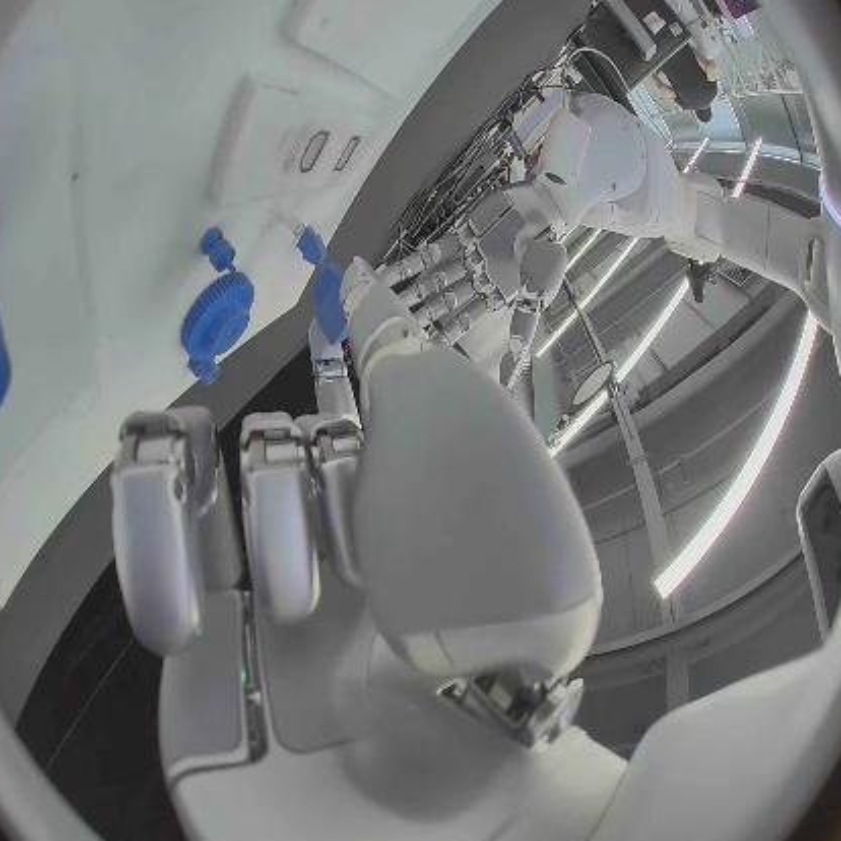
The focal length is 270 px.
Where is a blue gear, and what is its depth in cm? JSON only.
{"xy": [216, 321], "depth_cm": 15.6}
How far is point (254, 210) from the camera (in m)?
0.14
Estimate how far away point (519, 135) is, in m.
0.62
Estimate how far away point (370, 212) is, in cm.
33.4
